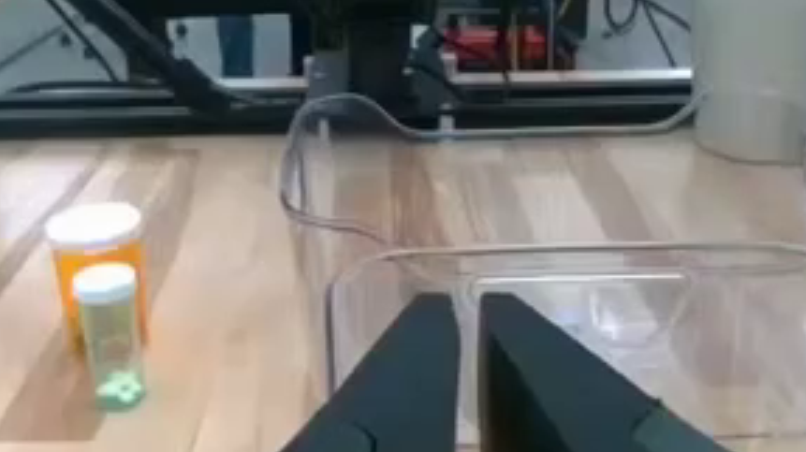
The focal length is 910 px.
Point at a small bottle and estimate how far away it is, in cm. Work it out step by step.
Location: (108, 282)
Edges: (103, 264), (114, 407)
Size in the image = √((114 − 103)² + (407 − 264)²) = 143 px
True size ≈ 6.5 cm
Distance from the camera = focal length × true size / size in the image = 910 × 6.5 / 143 = 41.4 cm
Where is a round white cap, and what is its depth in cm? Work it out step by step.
Location: (88, 228)
Edges: (46, 226), (139, 226)
Size in the image = 139 − 46 = 93 px
True size ≈ 4.1 cm
Distance from the camera = focal length × true size / size in the image = 910 × 4.1 / 93 = 40.1 cm
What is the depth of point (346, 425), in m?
0.07
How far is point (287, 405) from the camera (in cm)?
39.0
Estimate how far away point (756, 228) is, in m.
0.55
